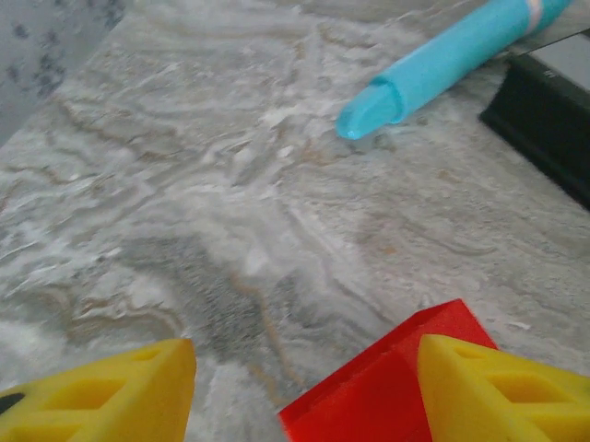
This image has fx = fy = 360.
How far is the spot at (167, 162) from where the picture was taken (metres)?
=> 0.22 m
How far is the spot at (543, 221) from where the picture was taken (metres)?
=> 0.19 m
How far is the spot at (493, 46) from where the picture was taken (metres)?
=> 0.24 m
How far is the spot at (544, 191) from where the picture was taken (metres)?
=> 0.20 m
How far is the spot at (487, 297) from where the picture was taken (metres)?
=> 0.17 m
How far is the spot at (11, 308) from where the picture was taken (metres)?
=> 0.17 m
